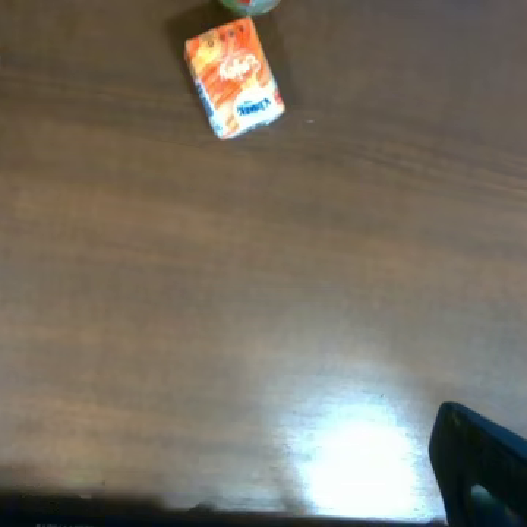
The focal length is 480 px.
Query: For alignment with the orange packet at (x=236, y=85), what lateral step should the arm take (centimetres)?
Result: 2.7 cm to the right.
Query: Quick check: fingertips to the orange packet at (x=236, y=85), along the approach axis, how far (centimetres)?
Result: Roughly 30.4 cm.
